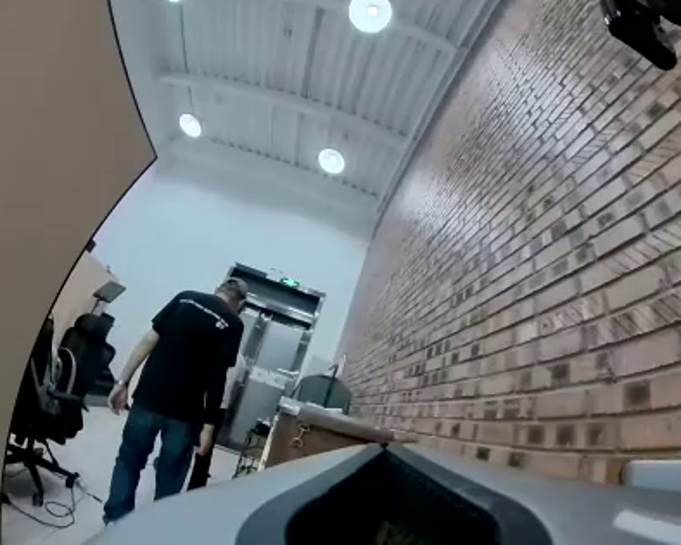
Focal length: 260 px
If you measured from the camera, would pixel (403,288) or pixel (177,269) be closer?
pixel (403,288)
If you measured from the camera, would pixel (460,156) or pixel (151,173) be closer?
pixel (460,156)
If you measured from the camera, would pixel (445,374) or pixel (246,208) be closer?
pixel (445,374)
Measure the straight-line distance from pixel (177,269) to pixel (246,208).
166 cm
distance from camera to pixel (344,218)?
527 cm
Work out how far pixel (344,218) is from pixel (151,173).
412 cm
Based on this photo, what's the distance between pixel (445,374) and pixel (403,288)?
96 cm
